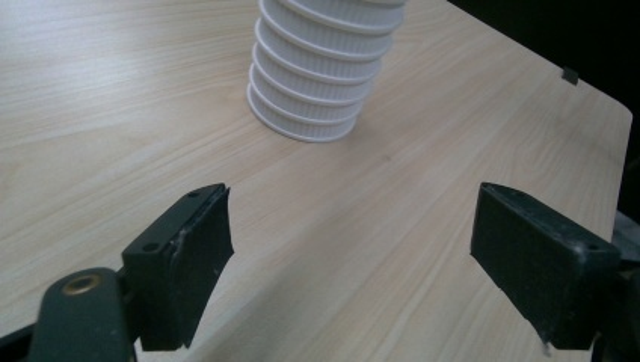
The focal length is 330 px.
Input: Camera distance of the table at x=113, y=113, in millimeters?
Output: Roughly 182 millimeters.
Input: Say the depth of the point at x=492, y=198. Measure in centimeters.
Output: Close to 8.2 centimeters.
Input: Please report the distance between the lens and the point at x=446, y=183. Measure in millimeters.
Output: The camera is 225 millimeters from the point at x=446, y=183.
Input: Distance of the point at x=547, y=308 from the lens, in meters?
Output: Somewhere near 0.065 meters.
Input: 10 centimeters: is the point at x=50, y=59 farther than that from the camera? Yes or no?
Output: yes
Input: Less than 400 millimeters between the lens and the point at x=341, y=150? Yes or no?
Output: yes
